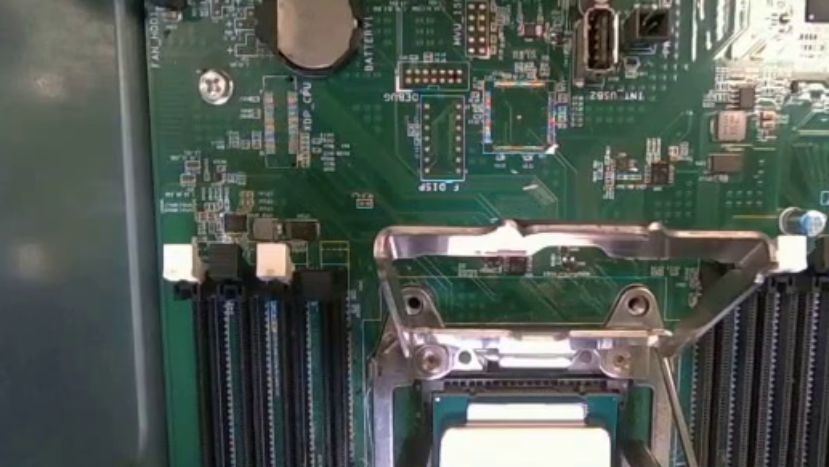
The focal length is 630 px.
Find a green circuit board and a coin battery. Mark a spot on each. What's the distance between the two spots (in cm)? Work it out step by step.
Green circuit board: pixel (441, 125), depth ≈ 15.1 cm
Coin battery: pixel (313, 21), depth ≈ 14.3 cm
Gap across the image ≈ 3.6 cm
Depth gap = 15.1 - 14.3 = 0.8 cm
Distance = √(gap across the image² + depth gap²) = √(3.6² + 0.8²) = 3.7 cm
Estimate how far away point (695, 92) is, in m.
0.150
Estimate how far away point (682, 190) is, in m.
0.153
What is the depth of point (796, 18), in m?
0.149
